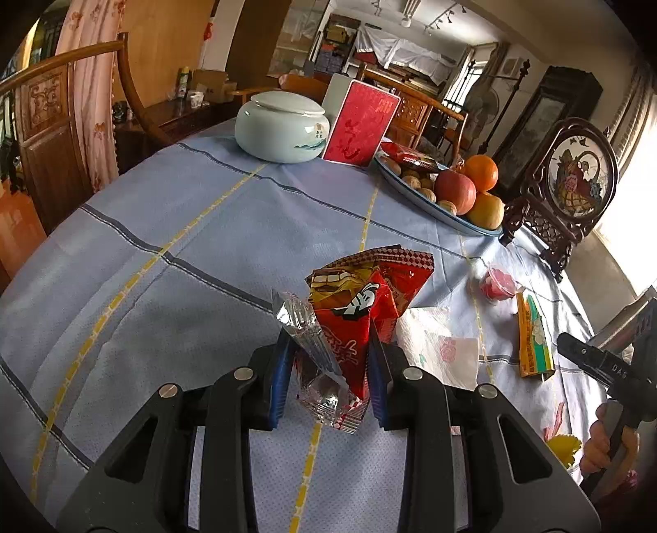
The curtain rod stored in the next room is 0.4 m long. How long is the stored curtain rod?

0.4 m.

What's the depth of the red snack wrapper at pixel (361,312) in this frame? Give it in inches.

Somewhere near 4.0 inches.

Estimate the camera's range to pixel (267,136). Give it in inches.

Depth: 11.3 inches.

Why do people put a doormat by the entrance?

It lets people wipe dirt off their shoes before coming inside.

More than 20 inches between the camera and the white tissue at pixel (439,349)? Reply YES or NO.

NO

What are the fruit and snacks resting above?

They are on a table covered with a blue-grey striped cloth.

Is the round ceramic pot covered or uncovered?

The pot is covered with its lid.

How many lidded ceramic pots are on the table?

Just one.

